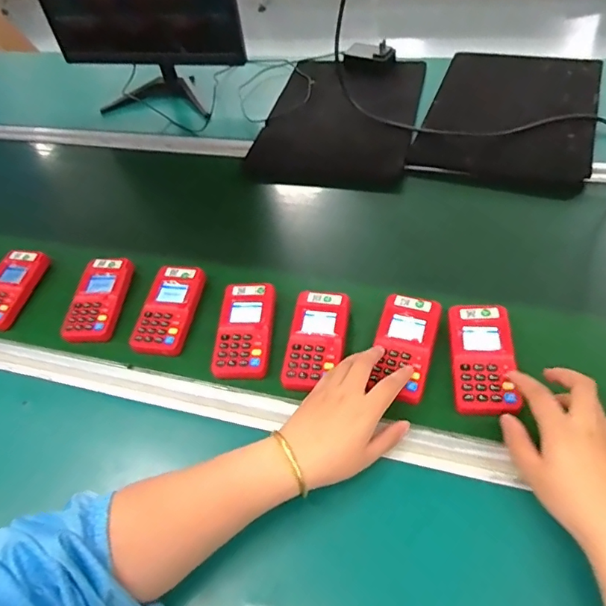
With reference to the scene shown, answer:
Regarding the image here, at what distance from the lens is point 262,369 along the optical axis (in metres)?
0.54

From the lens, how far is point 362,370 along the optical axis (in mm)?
478

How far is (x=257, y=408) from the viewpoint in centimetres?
52.4

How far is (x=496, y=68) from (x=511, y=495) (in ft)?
2.35

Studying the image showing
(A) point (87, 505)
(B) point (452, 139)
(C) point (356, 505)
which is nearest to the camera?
(A) point (87, 505)

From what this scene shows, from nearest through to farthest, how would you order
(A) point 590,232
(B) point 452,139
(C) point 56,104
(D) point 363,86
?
1. (A) point 590,232
2. (B) point 452,139
3. (D) point 363,86
4. (C) point 56,104

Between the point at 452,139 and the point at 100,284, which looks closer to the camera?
the point at 100,284

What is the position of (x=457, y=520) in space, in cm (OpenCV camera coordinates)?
(13.7, 19.3, 43.6)

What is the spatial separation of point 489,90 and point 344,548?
0.74 m

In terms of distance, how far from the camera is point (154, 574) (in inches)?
15.60

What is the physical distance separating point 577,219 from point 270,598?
57.9 centimetres

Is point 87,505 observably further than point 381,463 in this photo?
No

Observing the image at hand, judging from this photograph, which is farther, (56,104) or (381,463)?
(56,104)

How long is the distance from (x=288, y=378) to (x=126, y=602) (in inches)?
9.52

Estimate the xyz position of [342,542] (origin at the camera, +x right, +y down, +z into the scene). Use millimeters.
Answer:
(35, 216, 443)

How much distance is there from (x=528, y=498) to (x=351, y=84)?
67.6 centimetres

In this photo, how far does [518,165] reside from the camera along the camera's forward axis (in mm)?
692

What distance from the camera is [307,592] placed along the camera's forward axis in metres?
0.43

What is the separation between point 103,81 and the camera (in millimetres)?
1442

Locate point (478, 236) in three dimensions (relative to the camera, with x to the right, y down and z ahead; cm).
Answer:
(25.1, -9.4, 70.4)

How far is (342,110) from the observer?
0.80 metres

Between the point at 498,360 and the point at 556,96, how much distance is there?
0.52 meters

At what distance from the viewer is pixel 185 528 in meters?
0.41
